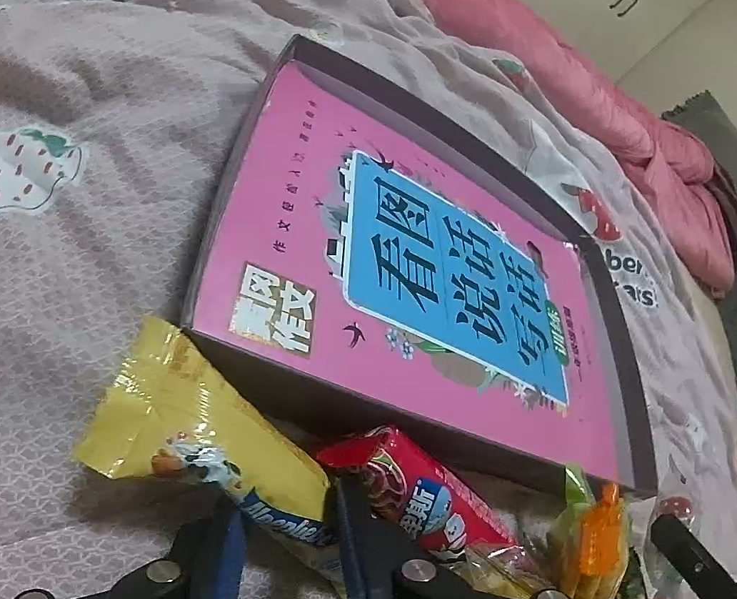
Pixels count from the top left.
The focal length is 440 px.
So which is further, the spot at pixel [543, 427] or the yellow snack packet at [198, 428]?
the spot at pixel [543, 427]
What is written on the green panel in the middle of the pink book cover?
The large panel in the middle of the pink cover is blue, not green, and it has big dark Chinese characters on it.
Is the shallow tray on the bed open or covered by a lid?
The shallow tray is open, with no lid over it.
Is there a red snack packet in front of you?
Yes, there is.
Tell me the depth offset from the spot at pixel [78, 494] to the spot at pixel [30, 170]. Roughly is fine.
4 cm
